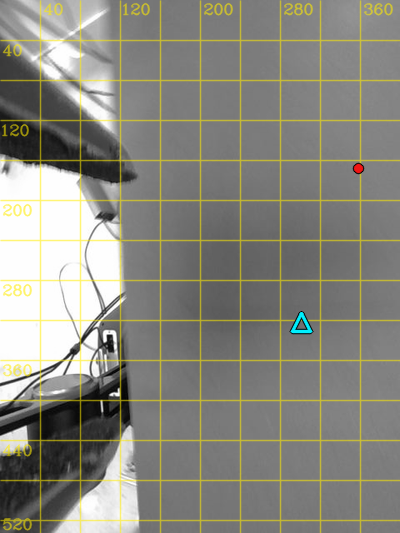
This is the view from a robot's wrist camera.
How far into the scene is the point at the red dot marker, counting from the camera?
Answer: Approximately 17.4 centimetres.
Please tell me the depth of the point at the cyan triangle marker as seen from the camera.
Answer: Approximately 19.2 centimetres.
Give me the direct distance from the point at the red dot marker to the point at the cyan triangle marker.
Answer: Approximately 9.2 centimetres.
